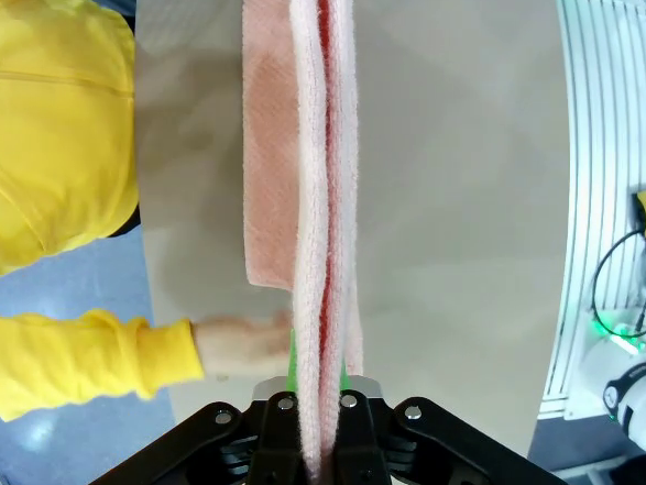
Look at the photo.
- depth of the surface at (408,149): 477 millimetres
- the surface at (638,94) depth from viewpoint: 533 millimetres
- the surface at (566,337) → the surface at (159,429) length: 1805 millimetres
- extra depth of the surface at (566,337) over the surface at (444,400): 101 millimetres
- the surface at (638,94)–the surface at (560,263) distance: 401 millimetres
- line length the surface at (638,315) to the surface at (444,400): 456 millimetres
